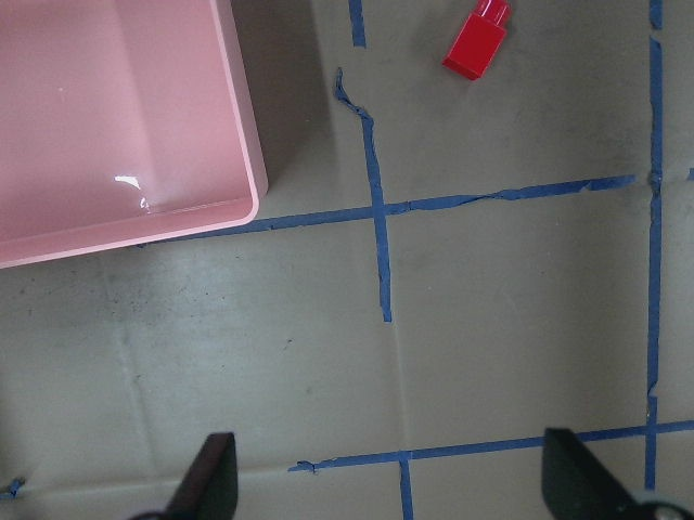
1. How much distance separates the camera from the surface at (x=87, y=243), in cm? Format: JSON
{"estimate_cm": 37.1}
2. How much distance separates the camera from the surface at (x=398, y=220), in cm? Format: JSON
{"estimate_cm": 44.1}
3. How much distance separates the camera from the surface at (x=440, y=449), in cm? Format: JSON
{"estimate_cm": 49.2}
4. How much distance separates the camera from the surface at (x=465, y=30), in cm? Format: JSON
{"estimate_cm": 37.7}
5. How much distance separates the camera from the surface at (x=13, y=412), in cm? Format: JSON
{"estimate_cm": 48.8}
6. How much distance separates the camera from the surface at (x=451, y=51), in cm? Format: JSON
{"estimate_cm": 38.1}
